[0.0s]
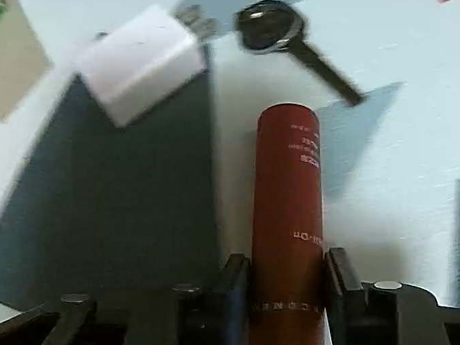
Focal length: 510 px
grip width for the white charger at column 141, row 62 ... 5.0 centimetres
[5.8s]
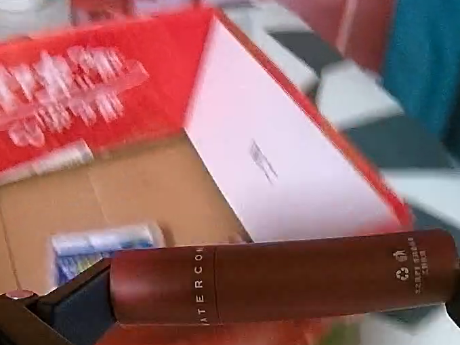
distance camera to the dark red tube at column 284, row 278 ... 12.2 centimetres
